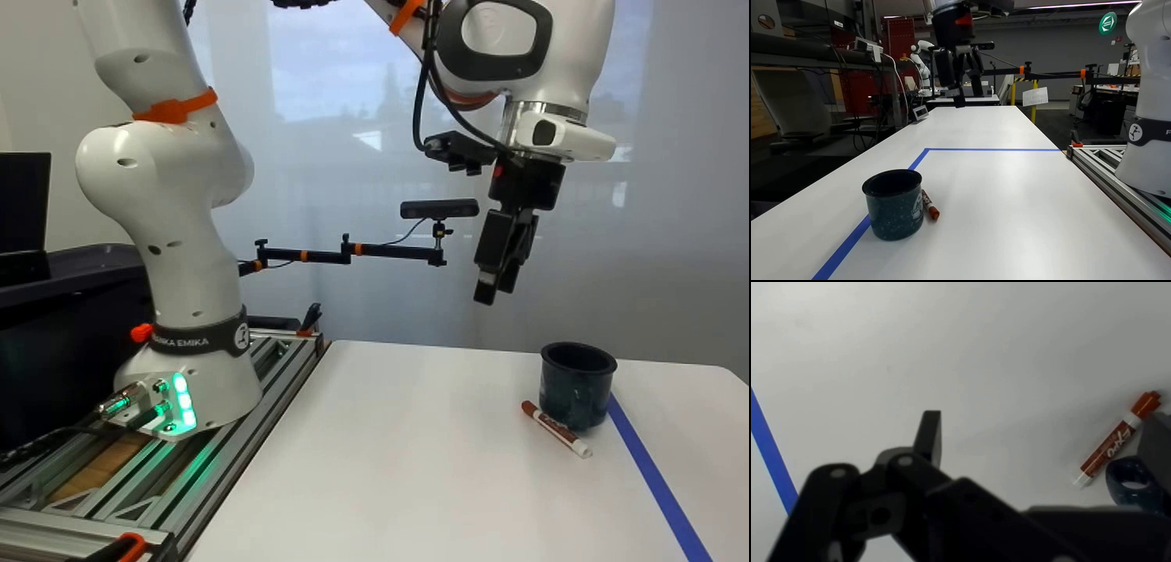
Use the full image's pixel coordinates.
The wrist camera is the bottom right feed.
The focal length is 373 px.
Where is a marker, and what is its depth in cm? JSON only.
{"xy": [1107, 448], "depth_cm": 37.1}
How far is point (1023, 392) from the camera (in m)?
0.38
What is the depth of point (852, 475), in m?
0.11
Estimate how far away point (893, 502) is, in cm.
11.4
